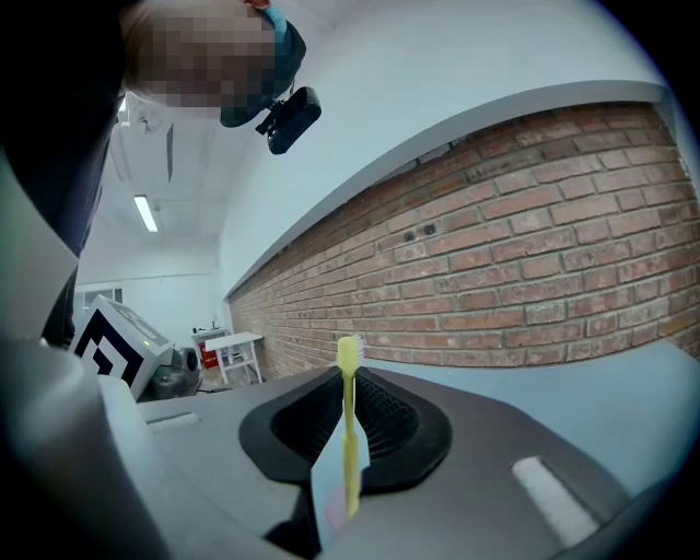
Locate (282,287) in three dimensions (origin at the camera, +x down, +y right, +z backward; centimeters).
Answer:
(2.3, -49.8, -115.1)

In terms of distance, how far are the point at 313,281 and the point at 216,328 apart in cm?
353.2

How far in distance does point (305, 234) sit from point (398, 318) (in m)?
0.681

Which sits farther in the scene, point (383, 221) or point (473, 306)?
point (383, 221)

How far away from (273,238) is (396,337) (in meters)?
0.832

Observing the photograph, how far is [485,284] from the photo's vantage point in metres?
0.367

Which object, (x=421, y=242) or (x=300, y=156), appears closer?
(x=421, y=242)

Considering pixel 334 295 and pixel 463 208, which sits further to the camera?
pixel 334 295

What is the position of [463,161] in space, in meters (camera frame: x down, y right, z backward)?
(-0.357, 0.326, -0.357)

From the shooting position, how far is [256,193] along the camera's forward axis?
1.114 meters

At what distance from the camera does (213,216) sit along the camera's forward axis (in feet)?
8.659

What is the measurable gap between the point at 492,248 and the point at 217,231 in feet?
15.529

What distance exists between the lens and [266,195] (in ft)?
3.154

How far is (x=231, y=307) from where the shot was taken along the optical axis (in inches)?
120.29

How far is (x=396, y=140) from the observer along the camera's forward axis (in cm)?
35.6

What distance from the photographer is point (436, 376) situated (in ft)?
1.369

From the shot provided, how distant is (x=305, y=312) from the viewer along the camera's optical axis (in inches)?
37.81
